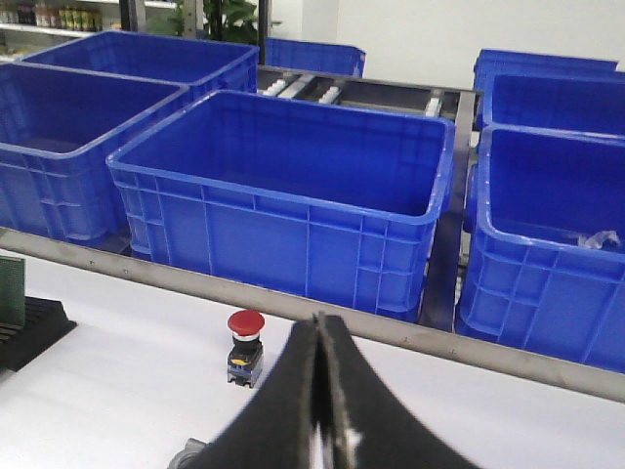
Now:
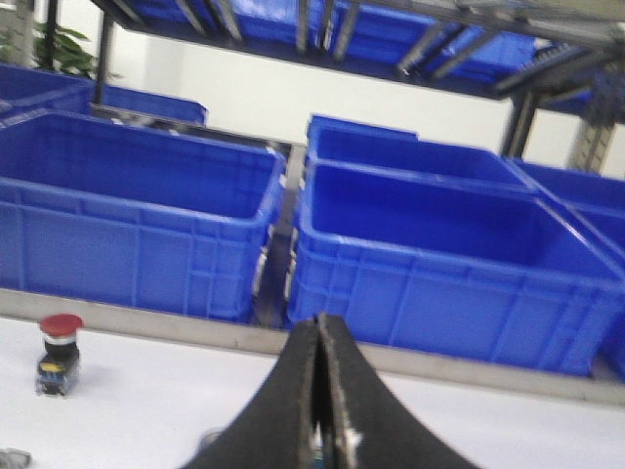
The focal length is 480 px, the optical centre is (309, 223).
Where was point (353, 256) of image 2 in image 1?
[543, 259]
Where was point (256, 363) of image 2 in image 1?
[427, 363]
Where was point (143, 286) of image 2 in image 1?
[314, 277]
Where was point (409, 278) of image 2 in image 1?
[616, 287]
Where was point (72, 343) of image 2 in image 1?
[256, 339]
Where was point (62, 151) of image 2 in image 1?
[235, 130]
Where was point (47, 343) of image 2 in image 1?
[235, 339]
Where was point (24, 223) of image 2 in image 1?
[210, 215]
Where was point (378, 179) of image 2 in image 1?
[572, 145]
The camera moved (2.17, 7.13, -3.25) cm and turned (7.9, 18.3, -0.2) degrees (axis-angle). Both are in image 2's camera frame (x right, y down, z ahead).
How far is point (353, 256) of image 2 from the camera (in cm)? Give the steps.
Same point in image 1: (543, 259)
Lens distortion: small
Corrected for the turn = (543, 259) rotated by (-7.9, -18.3, 0.2) degrees = (376, 321)
Disparity in y = 321 - 256 = 65 px
Pixels from centre = 321 - 223 = 98 px
Depth = (focal length × move down - pixels from centre × move ahead) / disparity = (480 × 7.13 - 98 × (-3.25)) / 65 = (3422.4 - (-318.5)) / 65 = 3740.9 / 65 = 57.6 cm
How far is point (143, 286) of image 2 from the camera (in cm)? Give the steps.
Same point in image 1: (314, 277)
Lens distortion: small
Corrected for the turn = (314, 277) rotated by (-7.9, -18.3, 0.2) degrees = (153, 350)
Disparity in y = 350 - 286 = 64 px
Pixels from centre = 350 - 223 = 127 px
Depth = (focal length × move down - pixels from centre × move ahead) / disparity = (480 × 7.13 - 127 × (-3.25)) / 64 = (3422.4 - (-412.75)) / 64 = 3835.15 / 64 = 59.9 cm
